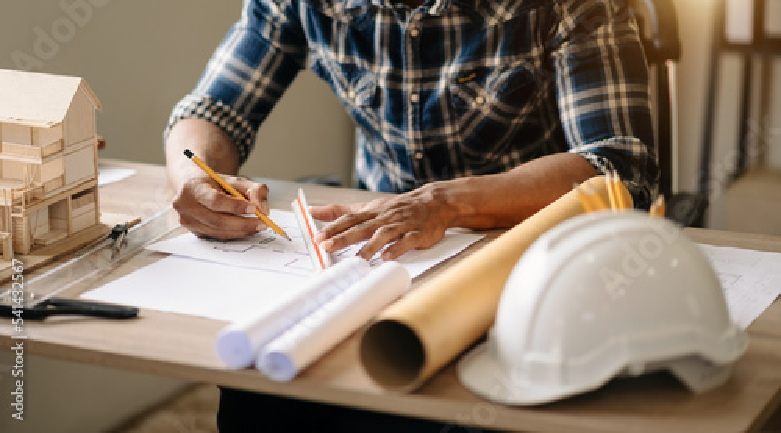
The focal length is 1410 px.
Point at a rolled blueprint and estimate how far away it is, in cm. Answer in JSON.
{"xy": [456, 302], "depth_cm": 143.3}
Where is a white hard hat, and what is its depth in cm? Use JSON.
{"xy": [605, 314], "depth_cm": 133.2}
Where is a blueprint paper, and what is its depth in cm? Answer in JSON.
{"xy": [295, 250], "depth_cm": 175.2}
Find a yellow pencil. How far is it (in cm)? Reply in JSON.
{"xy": [233, 193], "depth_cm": 184.7}
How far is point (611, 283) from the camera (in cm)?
133.8
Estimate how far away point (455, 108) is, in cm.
218.0
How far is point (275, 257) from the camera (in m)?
1.728
